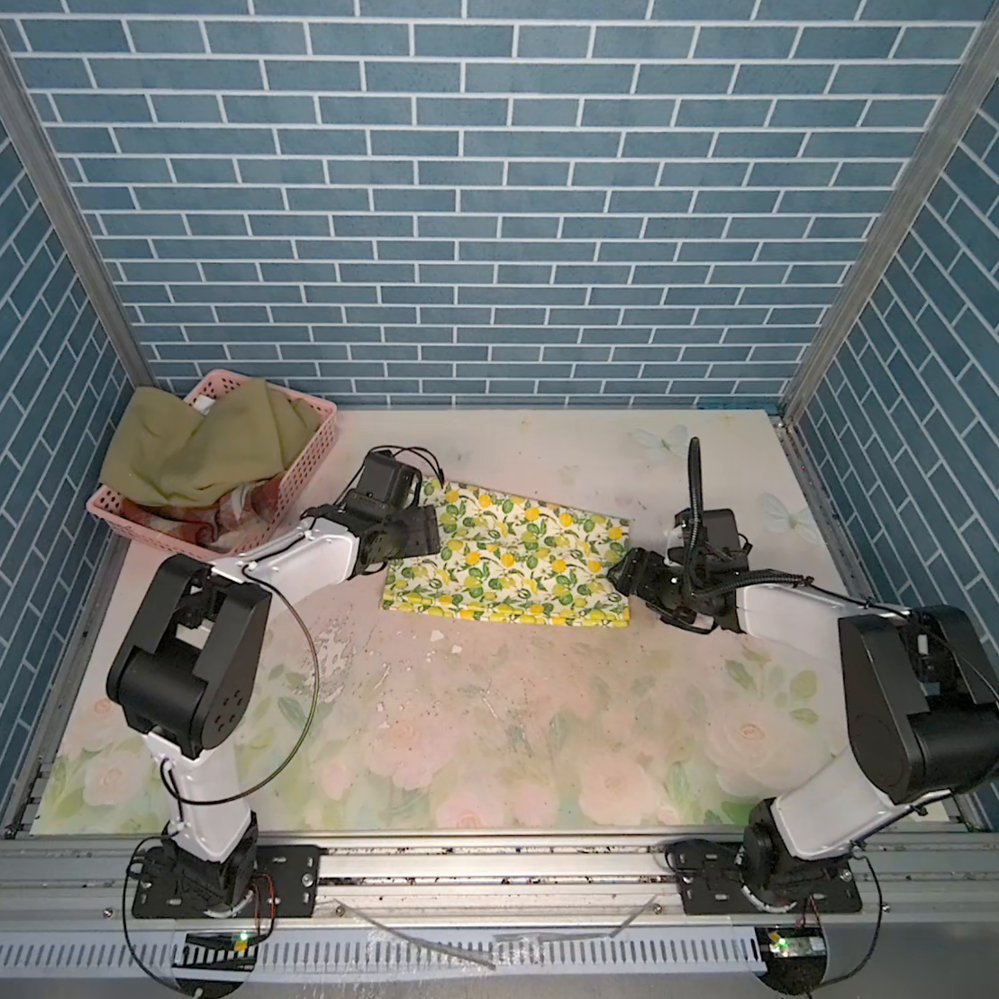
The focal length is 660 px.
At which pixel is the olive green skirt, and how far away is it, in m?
(160, 449), 1.088 m
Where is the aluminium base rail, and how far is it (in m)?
(534, 921), 0.730 m
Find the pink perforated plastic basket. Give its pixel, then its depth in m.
(102, 504), 1.020 m
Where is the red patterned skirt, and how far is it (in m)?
(249, 506), 0.941 m
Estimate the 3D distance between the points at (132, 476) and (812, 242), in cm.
110.4
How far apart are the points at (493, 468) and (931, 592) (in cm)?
65.9
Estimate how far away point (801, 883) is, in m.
0.69
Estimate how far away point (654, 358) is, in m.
1.19
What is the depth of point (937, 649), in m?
0.52
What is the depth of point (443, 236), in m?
1.01
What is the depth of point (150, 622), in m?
0.51
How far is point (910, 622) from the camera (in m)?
0.52
